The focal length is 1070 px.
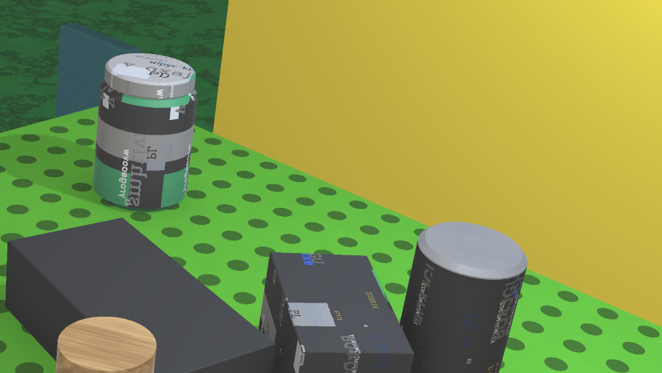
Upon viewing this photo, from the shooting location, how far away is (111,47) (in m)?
1.87

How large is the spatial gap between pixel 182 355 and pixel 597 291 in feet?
1.89

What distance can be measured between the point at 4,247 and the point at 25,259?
12.4 cm

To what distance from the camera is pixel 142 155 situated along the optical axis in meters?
0.89

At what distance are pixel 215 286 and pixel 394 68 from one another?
419 mm

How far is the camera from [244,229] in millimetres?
922

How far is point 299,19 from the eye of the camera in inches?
47.72

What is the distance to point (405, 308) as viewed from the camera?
72.7 centimetres

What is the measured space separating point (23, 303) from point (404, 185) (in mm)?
550

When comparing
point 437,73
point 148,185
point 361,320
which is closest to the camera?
point 361,320

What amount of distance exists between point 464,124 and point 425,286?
1.487 feet

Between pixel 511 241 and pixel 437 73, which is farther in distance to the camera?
pixel 437 73

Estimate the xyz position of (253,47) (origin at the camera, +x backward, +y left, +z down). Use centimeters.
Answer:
(-126.0, 9.1, -16.3)

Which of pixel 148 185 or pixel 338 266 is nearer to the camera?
pixel 338 266

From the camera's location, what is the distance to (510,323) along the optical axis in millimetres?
717

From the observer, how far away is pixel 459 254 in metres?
0.70

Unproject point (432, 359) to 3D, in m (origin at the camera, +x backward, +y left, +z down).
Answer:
(-0.710, -0.067, 0.114)

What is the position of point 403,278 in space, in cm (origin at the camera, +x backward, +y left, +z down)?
(-88.6, -6.0, 7.6)

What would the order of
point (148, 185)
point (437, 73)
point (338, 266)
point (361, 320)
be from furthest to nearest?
point (437, 73)
point (148, 185)
point (338, 266)
point (361, 320)

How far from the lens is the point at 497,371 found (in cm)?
73.1

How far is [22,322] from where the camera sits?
737mm
